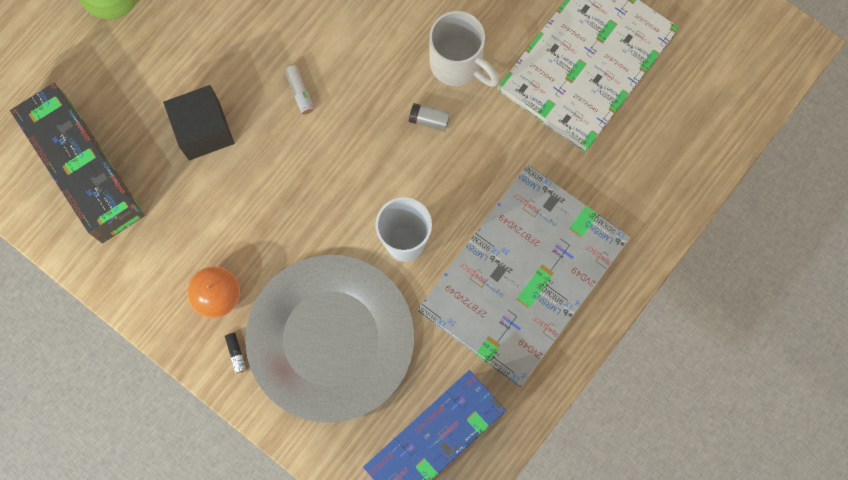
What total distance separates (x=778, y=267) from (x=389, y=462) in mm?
1206

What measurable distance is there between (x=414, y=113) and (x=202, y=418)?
0.971 metres

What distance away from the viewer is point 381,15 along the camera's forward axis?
1582 mm

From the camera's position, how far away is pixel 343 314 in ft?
4.894

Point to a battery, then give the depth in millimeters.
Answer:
[235,353], 1472 millimeters

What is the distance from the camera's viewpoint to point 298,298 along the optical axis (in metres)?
1.494

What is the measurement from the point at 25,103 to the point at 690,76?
86.8 cm

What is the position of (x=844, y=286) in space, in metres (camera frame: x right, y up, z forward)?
(0.824, -0.091, 2.289)

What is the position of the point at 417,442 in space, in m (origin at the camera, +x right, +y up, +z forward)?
(-0.008, -0.238, 1.371)

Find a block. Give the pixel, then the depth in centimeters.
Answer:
[198, 122], 148.5 centimeters

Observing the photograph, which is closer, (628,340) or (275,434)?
(275,434)

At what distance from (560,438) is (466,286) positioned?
0.844 meters

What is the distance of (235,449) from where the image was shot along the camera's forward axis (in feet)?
7.317

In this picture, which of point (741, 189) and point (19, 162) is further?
point (741, 189)

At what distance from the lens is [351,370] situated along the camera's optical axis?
4.844 ft

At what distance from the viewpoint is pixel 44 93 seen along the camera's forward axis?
4.895 ft

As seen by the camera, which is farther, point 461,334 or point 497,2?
point 497,2

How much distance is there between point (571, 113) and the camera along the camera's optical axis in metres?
1.529

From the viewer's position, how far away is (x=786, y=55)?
5.138ft
